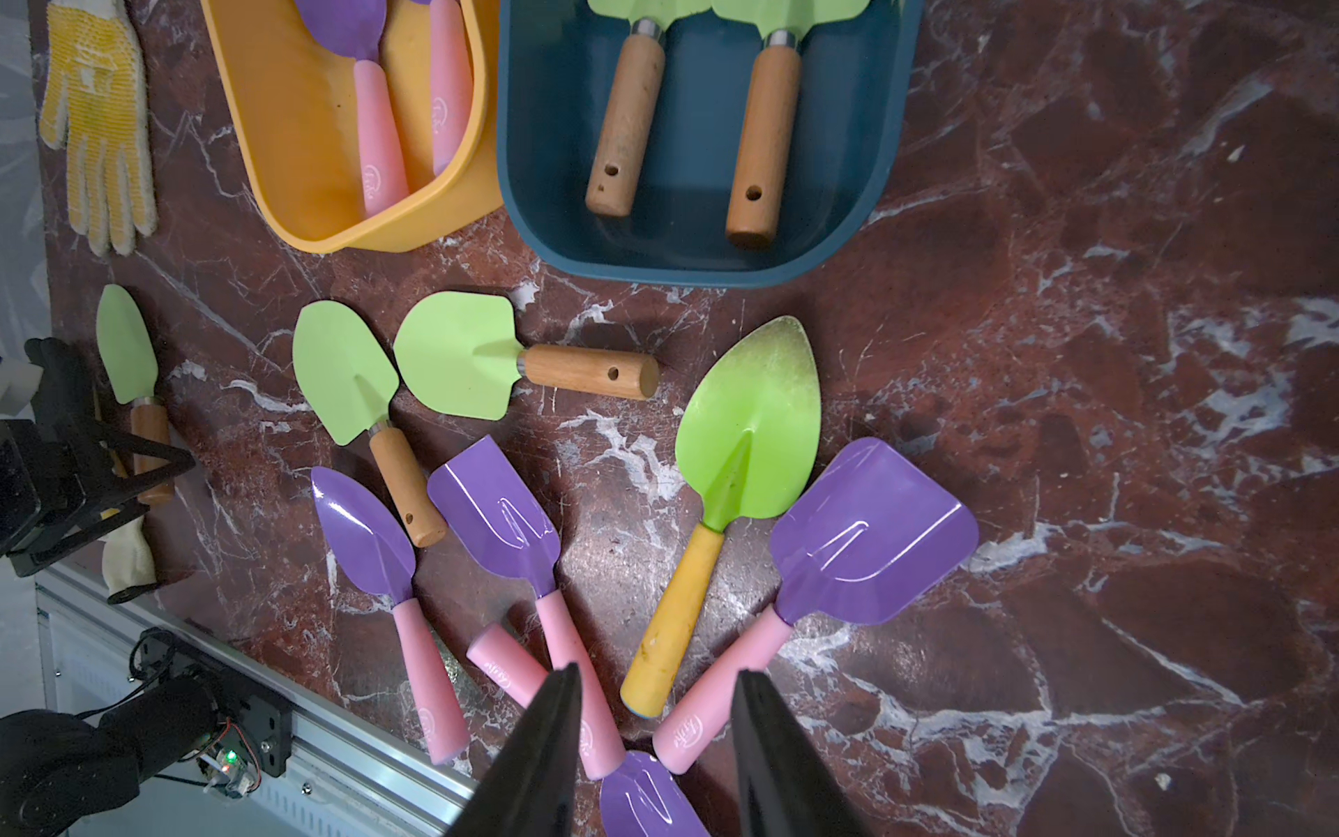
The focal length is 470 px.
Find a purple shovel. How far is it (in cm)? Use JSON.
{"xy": [365, 536], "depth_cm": 35.0}
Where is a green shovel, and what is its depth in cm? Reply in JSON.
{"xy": [746, 448], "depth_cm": 25.7}
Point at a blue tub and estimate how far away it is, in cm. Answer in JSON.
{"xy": [667, 245], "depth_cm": 25.5}
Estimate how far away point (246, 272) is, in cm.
37.0
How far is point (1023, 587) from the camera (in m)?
0.224
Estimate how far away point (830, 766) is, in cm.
26.4
